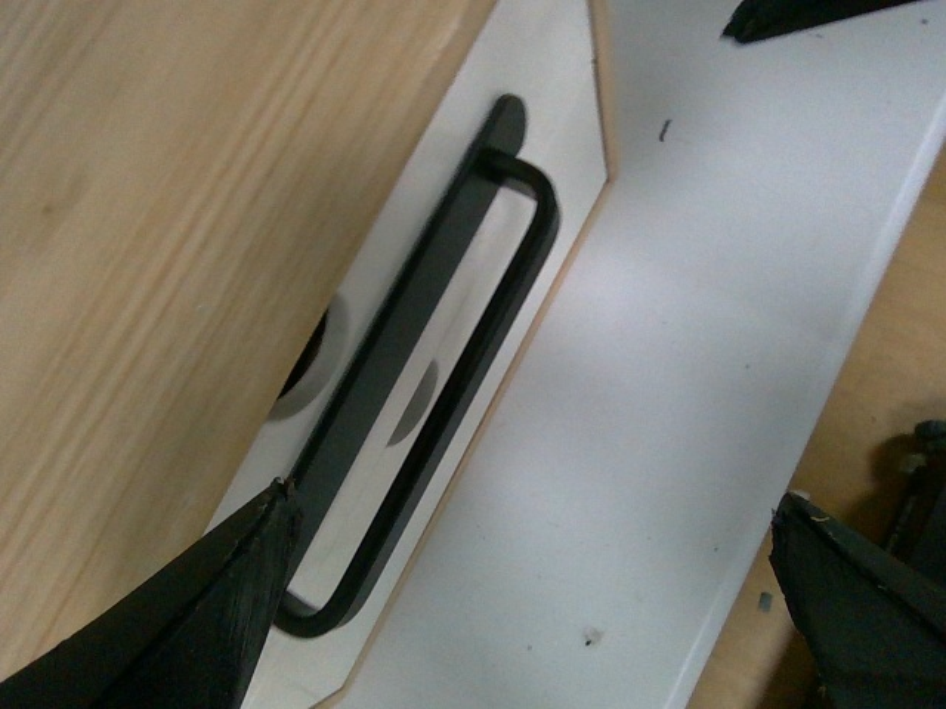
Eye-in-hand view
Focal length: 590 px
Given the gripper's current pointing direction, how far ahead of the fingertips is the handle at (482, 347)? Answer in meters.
0.079
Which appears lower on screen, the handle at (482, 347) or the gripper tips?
the gripper tips
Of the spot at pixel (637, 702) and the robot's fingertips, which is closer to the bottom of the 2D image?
the spot at pixel (637, 702)
